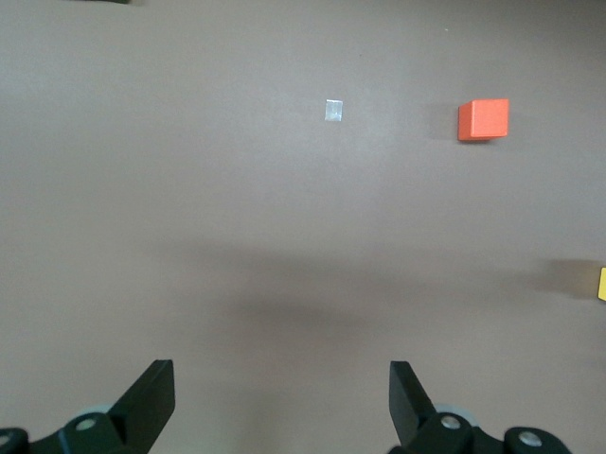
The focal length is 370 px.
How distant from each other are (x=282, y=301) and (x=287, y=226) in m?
0.12

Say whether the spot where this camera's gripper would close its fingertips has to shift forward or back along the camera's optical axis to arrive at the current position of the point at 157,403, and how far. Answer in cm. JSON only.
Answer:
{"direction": "back", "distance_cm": 3.0}

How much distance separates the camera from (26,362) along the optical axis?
0.62 meters

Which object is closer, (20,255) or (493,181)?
(493,181)

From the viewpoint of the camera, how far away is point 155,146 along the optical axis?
1.829 ft

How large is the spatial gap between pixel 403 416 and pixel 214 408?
0.58 m

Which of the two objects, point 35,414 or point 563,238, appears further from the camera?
point 35,414

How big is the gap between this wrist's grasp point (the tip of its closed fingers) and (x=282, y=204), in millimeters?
414

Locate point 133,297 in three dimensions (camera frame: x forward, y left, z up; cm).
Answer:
(59.4, 28.1, -10.8)

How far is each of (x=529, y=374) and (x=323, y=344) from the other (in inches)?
13.39

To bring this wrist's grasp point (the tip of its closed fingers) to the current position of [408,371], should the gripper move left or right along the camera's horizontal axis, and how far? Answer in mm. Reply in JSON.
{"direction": "right", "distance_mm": 49}

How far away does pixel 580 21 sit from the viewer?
1.688 ft

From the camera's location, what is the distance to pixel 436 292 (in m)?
0.58

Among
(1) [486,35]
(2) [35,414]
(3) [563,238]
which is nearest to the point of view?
(1) [486,35]

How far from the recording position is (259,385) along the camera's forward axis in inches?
24.02

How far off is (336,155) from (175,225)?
0.27 meters

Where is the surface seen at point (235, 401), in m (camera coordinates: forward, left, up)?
(0.616, 0.119, -0.288)

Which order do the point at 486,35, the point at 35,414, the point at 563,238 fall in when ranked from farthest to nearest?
1. the point at 35,414
2. the point at 563,238
3. the point at 486,35

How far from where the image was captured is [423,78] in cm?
53.1

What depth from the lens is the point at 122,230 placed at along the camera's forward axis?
0.58 metres

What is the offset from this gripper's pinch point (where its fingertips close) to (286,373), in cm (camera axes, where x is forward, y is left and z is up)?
(44.1, 2.2, -17.3)

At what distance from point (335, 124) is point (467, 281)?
0.32m

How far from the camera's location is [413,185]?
1.820 ft

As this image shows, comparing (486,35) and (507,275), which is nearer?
(486,35)

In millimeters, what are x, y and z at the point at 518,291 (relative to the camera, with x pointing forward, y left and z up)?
(574, -334, -96)

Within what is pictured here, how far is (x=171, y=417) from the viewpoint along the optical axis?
623mm

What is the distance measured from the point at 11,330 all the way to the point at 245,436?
432mm
